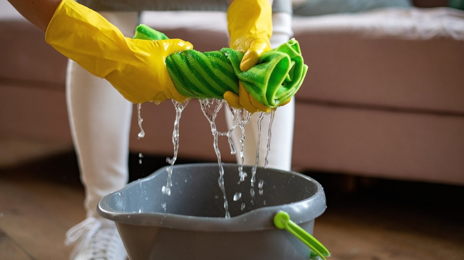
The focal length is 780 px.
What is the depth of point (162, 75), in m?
1.17
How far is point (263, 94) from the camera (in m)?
1.07
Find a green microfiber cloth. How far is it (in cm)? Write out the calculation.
Pixel: (228, 72)
Opposite edges: (134, 37), (303, 79)
Size in pixels = √((303 − 134)² + (79 − 37)²) = 174 px
True size ≈ 25.6 cm
Depth = focal length × true size / size in pixels = 780 × 25.6 / 174 = 114.8 cm
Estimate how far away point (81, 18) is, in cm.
116.3
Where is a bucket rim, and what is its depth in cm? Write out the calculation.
Pixel: (218, 223)
Opposite edges: (99, 212), (325, 207)
Size in pixels = √((325 − 99)² + (212 − 207)²) = 226 px
True size ≈ 31.0 cm
Depth = focal length × true size / size in pixels = 780 × 31.0 / 226 = 107.0 cm
